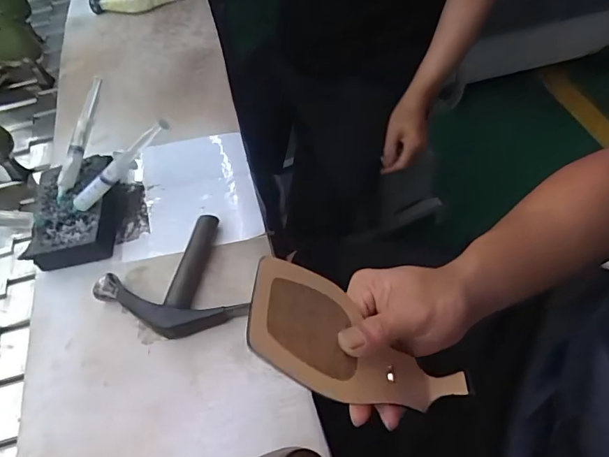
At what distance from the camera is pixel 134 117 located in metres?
0.604

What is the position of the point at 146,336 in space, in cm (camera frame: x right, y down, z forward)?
(-15.1, 10.3, 42.3)

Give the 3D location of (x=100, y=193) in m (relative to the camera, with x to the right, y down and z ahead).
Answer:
(-0.214, -0.037, 0.463)

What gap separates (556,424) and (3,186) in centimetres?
75.2

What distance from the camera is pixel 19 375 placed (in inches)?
18.54

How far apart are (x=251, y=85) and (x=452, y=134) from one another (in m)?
0.896

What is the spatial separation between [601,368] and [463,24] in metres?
0.578

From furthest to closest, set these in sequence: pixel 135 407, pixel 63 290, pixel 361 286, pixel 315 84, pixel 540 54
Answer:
pixel 540 54 → pixel 315 84 → pixel 63 290 → pixel 135 407 → pixel 361 286

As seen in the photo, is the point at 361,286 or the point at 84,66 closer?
the point at 361,286

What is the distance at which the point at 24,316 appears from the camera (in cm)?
51.2

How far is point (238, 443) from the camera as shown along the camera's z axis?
363mm

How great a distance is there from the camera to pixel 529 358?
1.402 ft

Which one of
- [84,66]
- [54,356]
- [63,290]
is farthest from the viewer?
[84,66]

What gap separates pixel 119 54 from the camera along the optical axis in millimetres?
731

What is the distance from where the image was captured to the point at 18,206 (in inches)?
24.82

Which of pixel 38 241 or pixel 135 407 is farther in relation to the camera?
pixel 38 241

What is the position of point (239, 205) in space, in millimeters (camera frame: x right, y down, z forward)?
(-75, -27, 512)

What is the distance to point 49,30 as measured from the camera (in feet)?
2.999

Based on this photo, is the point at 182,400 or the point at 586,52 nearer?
the point at 182,400

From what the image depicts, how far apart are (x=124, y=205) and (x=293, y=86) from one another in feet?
2.232

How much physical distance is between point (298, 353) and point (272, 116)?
3.194ft

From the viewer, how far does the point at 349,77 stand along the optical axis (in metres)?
1.088

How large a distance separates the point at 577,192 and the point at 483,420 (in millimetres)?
232
